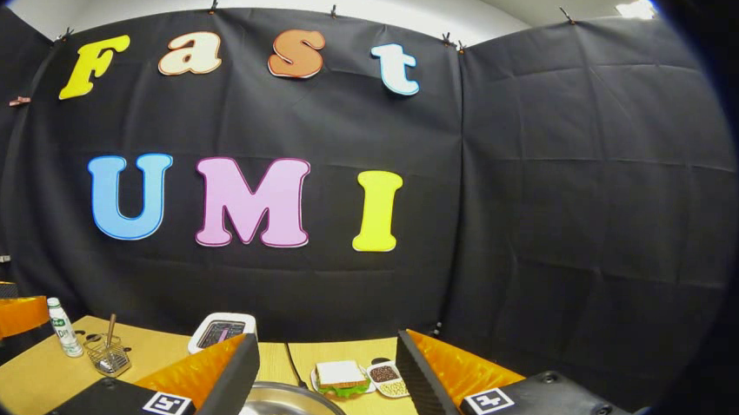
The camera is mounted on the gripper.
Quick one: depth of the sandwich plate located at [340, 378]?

51.0 centimeters

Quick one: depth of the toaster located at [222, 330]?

50.9 centimeters

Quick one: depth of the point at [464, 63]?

122.0 centimeters

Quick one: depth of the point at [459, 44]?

131.7 centimeters

